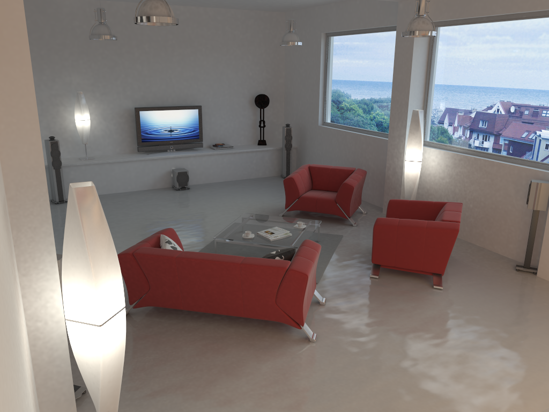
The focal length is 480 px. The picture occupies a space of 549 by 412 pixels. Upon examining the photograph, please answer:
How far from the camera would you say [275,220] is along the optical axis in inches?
262

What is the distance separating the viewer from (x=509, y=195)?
6.07 meters

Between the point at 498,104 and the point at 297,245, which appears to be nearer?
the point at 297,245

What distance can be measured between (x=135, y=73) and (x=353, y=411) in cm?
791

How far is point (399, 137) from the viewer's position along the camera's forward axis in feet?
24.4

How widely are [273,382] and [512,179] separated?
4.15 metres

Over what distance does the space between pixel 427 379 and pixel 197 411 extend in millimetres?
1804

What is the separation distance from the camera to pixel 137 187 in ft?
30.6

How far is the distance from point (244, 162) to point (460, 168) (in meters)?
4.85

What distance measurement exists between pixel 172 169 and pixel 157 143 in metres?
0.63

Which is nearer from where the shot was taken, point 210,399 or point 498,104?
point 210,399

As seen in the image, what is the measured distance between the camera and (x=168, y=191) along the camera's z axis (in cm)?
928

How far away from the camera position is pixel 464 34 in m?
6.53

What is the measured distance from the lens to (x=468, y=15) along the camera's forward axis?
627 cm

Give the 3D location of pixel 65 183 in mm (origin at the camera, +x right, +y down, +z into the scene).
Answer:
(-3820, -407, 8697)

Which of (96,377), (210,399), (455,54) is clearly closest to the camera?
(96,377)

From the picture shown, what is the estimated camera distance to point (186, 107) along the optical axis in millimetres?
9725

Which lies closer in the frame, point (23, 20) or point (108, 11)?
point (23, 20)

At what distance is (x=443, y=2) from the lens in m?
6.62

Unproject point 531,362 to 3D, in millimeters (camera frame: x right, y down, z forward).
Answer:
(2154, 1310, 3984)

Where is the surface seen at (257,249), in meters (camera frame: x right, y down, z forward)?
(-0.23, 0.58, 6.36)

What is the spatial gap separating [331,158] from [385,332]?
18.2 feet

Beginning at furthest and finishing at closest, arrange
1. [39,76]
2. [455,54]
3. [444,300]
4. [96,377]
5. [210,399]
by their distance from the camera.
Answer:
[39,76] > [455,54] > [444,300] > [210,399] > [96,377]
